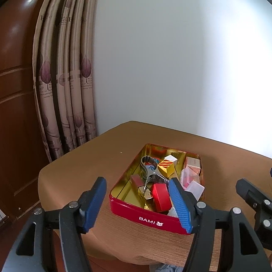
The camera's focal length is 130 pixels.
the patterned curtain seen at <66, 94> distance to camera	0.650 metres
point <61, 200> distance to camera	0.245 metres
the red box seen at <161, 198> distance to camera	0.234 metres
